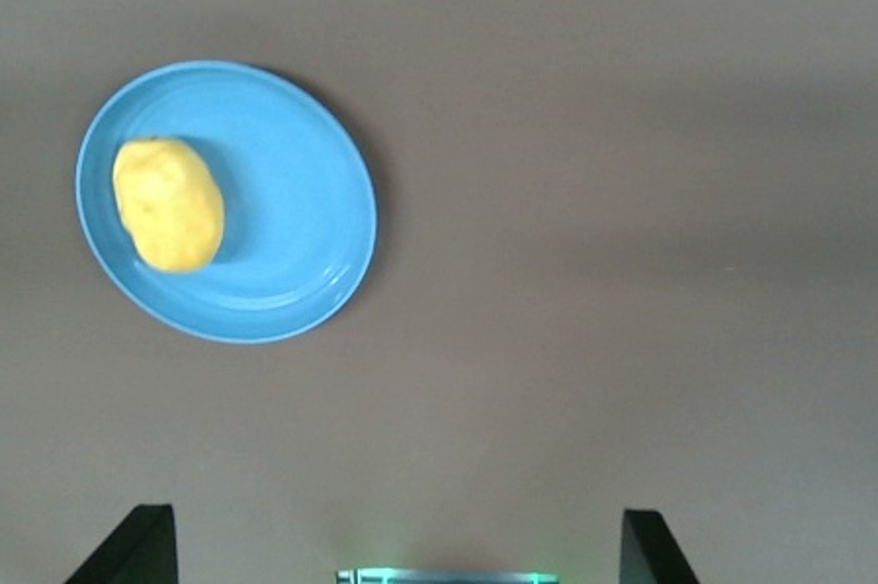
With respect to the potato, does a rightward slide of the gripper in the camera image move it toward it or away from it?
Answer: Away from it.
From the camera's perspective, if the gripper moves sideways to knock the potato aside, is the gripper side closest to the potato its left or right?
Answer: Left.
